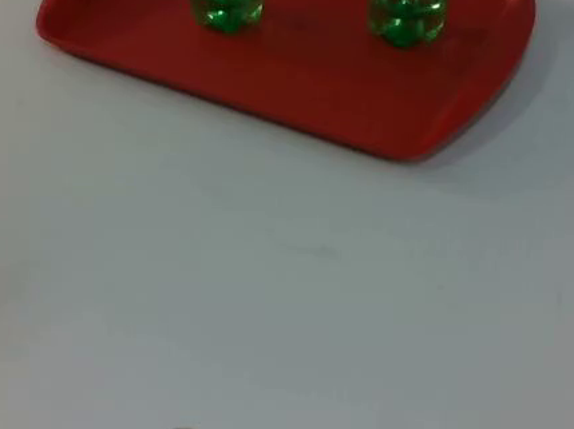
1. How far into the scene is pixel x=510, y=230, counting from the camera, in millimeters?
About 531 millimetres
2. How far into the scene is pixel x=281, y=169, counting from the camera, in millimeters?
About 572 millimetres
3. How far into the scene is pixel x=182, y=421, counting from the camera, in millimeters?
About 432 millimetres
